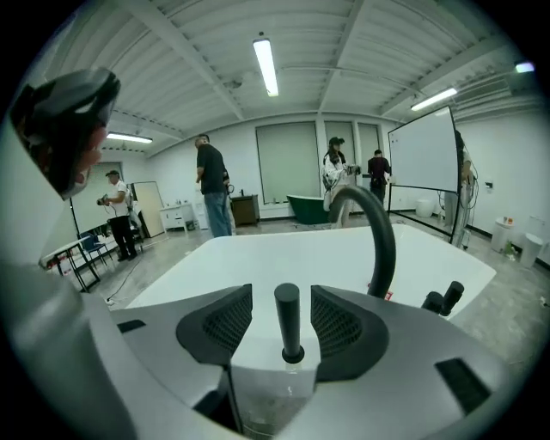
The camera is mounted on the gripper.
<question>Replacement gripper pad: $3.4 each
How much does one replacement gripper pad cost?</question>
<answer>$3.4</answer>
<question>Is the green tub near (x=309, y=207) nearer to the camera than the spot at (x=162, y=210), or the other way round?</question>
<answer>The green tub near (x=309, y=207).</answer>
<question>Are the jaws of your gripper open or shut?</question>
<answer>Open</answer>
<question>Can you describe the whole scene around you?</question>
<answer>My gripper is over a white table, with a short dark rod between its jaws and a curved dark tube rising beyond them. Several people stand around the room, which has white walls, a concrete-looking floor and bright ceiling lights. A large white board on a stand is on the right, and a dark green tub sits near the back wall.</answer>
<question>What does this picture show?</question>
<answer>It shows a fisheye view past a gripper's two jaws to a white table, with several people standing in a bright room behind it.</answer>
